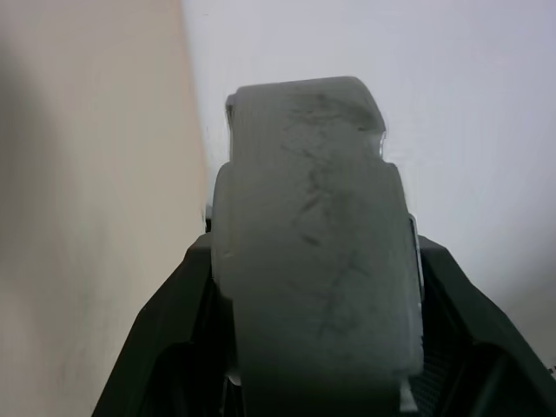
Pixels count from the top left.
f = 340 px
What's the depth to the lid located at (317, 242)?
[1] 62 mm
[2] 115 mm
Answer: [1]
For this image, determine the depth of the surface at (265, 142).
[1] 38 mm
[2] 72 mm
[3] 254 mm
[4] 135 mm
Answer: [2]
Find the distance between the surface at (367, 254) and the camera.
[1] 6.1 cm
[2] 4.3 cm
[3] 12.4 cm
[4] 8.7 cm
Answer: [1]
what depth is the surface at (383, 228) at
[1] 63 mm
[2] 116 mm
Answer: [1]
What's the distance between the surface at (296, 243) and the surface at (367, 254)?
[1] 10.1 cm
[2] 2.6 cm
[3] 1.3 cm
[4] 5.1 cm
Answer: [3]
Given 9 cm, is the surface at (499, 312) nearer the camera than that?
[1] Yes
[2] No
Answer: [1]
